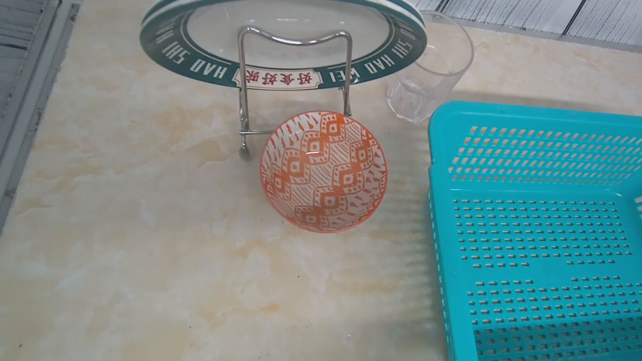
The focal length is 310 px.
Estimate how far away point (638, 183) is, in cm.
38.4
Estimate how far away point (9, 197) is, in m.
0.292
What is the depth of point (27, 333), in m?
0.244
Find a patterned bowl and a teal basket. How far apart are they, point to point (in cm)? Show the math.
Patterned bowl: pixel (322, 167), depth ≈ 33.2 cm
Teal basket: pixel (614, 269), depth ≈ 37.1 cm
Gap in the image plane ≈ 36.1 cm
Depth gap = 37.1 − 33.2 = 3.9 cm
Total distance = √(gap in the image plane² + depth gap²) = √(36.1² + 3.9²) = 36.3 cm
